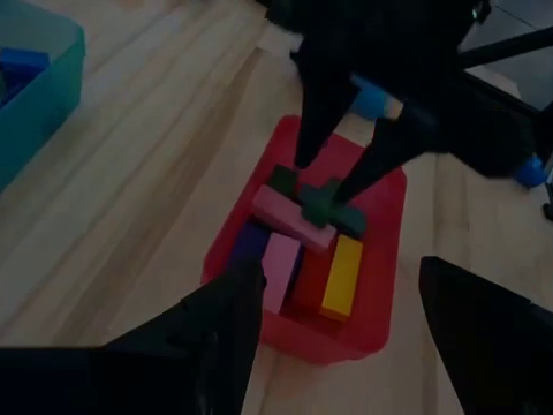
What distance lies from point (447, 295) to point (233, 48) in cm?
46.8

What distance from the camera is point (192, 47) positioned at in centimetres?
46.2

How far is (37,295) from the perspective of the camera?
25.8cm

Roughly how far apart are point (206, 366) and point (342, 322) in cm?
24.9

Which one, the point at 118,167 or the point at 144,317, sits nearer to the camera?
the point at 144,317

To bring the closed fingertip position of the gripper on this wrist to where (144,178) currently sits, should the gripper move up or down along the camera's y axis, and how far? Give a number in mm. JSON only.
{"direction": "up", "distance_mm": 45}

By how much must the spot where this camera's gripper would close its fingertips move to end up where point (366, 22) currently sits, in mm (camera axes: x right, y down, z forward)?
(21, -106, 61)

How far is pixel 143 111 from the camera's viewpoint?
37.9cm

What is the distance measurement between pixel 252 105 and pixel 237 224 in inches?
7.27

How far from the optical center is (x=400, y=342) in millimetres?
309

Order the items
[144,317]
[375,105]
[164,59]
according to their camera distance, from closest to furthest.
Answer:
[144,317], [164,59], [375,105]

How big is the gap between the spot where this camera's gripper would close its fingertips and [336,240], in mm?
228

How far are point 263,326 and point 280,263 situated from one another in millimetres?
54

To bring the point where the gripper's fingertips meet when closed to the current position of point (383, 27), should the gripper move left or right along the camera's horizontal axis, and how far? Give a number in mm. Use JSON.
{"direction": "right", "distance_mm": 28}

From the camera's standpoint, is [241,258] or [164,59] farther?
[164,59]

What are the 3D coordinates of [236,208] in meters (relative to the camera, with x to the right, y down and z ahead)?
(-0.028, 0.001, 0.274)

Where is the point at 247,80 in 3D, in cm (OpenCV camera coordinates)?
(-3.4, -15.3, 45.6)

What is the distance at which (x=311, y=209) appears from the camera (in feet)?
1.02

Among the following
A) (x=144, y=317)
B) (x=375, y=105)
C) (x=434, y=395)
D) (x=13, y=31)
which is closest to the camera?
(x=144, y=317)

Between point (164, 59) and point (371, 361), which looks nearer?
point (371, 361)

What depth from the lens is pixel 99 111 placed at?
1.192ft

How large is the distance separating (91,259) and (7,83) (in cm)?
17.2

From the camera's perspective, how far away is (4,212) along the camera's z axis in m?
0.28

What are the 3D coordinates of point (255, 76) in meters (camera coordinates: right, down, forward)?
(-0.025, -0.161, 0.466)

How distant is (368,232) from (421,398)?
0.15 metres

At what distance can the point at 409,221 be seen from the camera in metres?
0.40

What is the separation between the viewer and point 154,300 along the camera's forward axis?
0.906 feet
